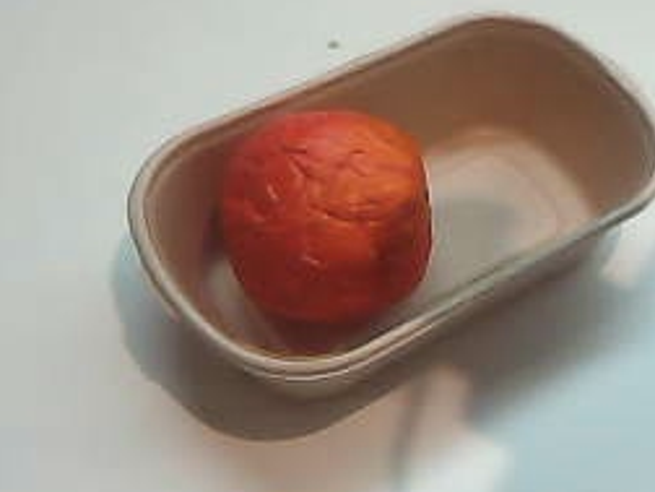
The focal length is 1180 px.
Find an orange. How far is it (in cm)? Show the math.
Location: (328, 186)
Edge pixels: (222, 216), (430, 216)
Span in pixels = 430 - 222 = 208 px
Physical span ≈ 6.8 cm
Depth = focal length * physical span / span in pixels = 1180 * 6.8 / 208 = 38.6 cm
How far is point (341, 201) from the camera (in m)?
0.377
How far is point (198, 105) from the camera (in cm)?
49.1
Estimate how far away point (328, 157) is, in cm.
38.1
